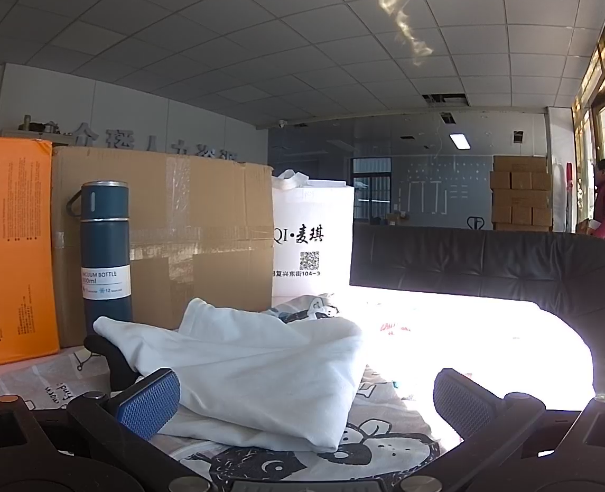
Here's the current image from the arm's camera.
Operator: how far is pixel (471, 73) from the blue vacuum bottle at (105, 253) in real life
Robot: Just about 4295 millimeters.
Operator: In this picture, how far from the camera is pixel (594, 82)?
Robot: I'd estimate 2836 millimeters.
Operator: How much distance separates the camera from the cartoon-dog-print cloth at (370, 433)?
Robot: The camera is 273 millimeters from the cartoon-dog-print cloth at (370, 433).
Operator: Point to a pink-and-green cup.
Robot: The camera can't see the pink-and-green cup from here.
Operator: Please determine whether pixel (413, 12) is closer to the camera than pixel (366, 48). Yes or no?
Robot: Yes.
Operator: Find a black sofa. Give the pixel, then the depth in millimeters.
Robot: (481, 263), 1643 millimeters
